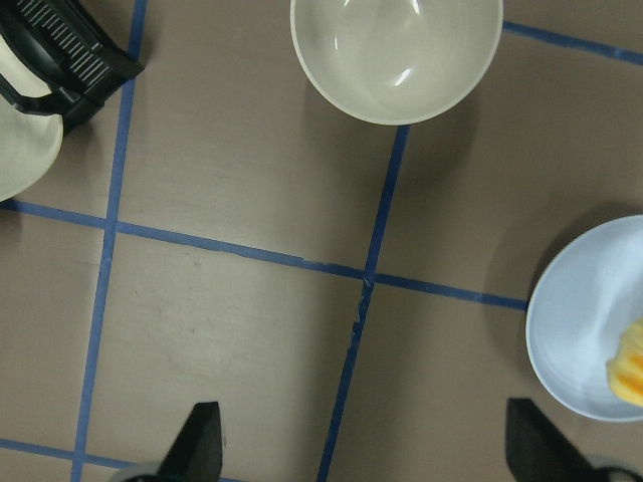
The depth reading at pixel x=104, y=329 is 44.0 cm.
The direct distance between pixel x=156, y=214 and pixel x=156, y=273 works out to 5.5 cm.
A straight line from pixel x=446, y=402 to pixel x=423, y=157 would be 24.1 cm long.
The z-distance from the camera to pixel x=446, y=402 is 46.2 cm.
